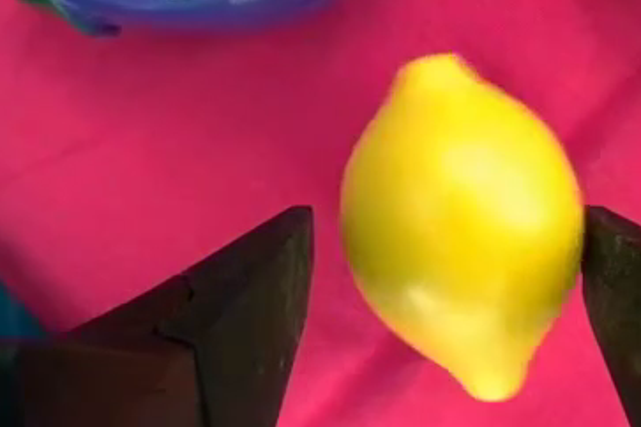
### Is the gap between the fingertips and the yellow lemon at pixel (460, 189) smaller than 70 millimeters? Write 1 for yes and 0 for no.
1

